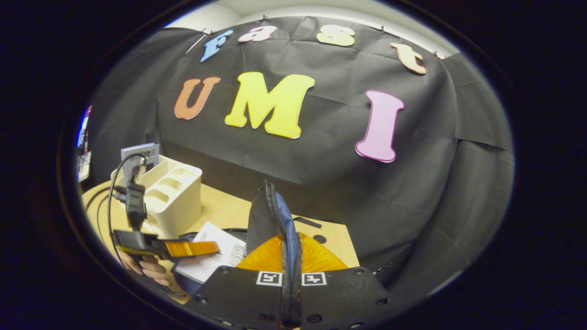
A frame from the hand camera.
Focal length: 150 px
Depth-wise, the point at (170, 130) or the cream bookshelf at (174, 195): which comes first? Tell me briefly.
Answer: The cream bookshelf at (174, 195) sits closer.
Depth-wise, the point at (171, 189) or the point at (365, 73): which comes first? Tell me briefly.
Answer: The point at (171, 189) sits closer.
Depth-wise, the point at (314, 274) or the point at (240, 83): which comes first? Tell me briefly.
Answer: The point at (314, 274) sits closer.
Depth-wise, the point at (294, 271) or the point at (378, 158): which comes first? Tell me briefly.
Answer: The point at (294, 271) sits closer.
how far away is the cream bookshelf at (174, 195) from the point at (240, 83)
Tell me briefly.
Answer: 584 millimetres
